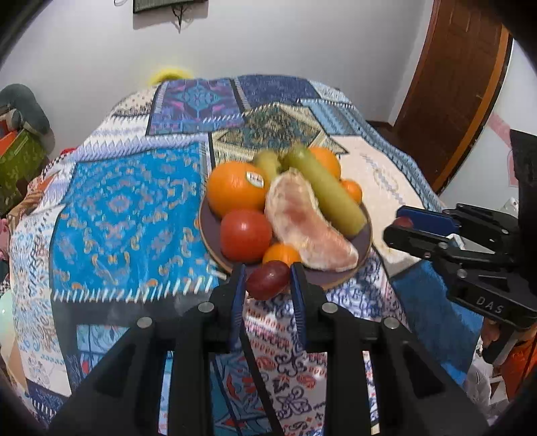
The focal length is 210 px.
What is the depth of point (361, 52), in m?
1.093
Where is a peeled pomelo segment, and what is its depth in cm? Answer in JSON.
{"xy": [309, 228], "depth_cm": 18.0}
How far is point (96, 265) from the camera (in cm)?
15.9
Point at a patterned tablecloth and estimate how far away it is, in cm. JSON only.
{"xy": [128, 214], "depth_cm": 20.4}
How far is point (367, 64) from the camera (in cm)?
119.7
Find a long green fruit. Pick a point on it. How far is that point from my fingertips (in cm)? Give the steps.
Where the fingertips would meet: pixel (269, 270), depth ≈ 13.1 cm
Long green fruit: pixel (331, 198), depth ≈ 20.0 cm
Ahead = object depth - fingertip depth = 20.0 - 13.1 = 6.9 cm
Right of the fingertips ≈ 6.2 cm
Down from the fingertips ≈ -5.3 cm
Total distance = sqrt(ahead^2 + right^2 + down^2) = sqrt(6.9^2 + 6.2^2 + (-5.3)^2) = 10.7 cm
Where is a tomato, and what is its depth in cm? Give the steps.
Position in the image: (245, 234)
Opposite edges: (246, 209), (246, 263)
Size in the image = 263 - 209 = 54 px
True size ≈ 4.6 cm
Distance from the camera = focal length * true size / size in the image = 210 * 4.6 / 54 = 17.9 cm
